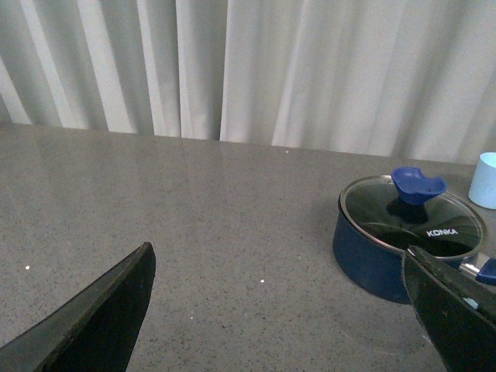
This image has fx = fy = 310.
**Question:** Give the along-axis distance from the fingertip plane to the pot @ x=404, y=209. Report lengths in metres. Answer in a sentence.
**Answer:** The forward distance from the fingertips along the tool axis to the pot @ x=404, y=209 is 0.248 metres.

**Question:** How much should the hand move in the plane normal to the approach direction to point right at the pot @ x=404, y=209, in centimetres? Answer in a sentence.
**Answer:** Aligning the claw with the pot @ x=404, y=209 in the gripper's own frame takes 19.0 centimetres to the right and 14.7 centimetres down.

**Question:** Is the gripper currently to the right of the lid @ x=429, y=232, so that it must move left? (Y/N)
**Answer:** N

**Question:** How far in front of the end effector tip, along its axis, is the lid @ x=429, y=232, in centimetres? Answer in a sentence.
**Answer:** Projected onto the approach axis, the distance from the fingertips to the lid @ x=429, y=232 comes to 20.8 centimetres.

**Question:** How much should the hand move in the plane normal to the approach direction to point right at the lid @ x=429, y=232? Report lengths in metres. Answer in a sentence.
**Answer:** Aligning the claw with the lid @ x=429, y=232 in the end effector's frame takes 0.204 metres to the right and 0.152 metres down.

